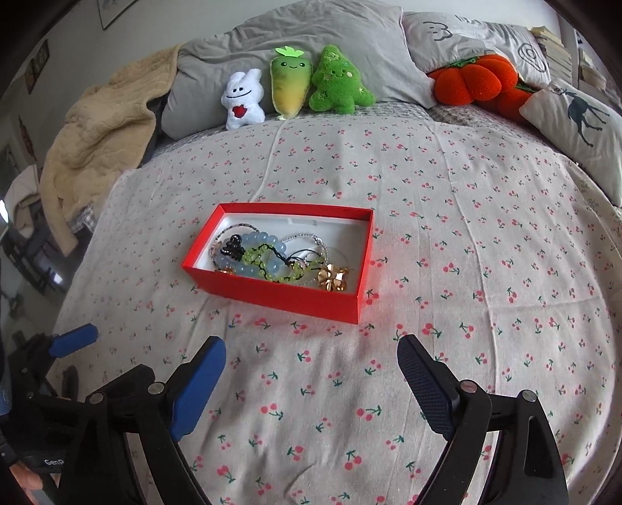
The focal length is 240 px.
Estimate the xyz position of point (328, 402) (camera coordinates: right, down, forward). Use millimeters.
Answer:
(13, 102, 171)

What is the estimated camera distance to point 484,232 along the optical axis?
9.41 inches

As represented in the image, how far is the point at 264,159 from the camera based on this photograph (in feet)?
1.245

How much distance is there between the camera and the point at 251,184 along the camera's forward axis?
0.364 meters

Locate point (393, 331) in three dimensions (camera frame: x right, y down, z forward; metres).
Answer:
(0.070, 0.051, 0.196)

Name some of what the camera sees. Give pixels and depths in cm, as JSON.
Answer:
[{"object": "cherry-print bed", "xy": [447, 241], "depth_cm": 23.5}]

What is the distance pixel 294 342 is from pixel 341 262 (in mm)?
82

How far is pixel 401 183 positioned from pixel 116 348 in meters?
0.454

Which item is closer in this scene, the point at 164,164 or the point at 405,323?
the point at 405,323

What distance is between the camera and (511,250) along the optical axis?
0.705 ft

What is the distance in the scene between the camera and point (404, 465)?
4.94 inches

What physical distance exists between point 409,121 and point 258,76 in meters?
0.421

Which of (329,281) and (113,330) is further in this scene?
(113,330)

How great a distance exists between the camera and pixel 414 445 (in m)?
0.134

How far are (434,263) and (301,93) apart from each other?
0.530m

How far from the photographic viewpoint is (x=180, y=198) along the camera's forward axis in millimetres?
387

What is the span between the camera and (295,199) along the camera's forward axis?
0.308 metres

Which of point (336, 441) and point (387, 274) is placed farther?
point (387, 274)
